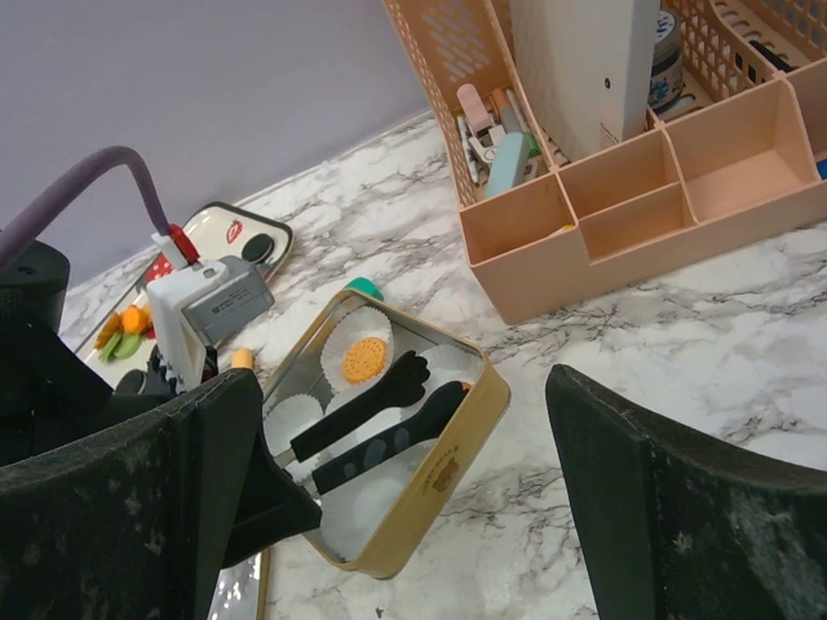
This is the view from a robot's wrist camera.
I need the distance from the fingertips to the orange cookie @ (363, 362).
12.7 inches.
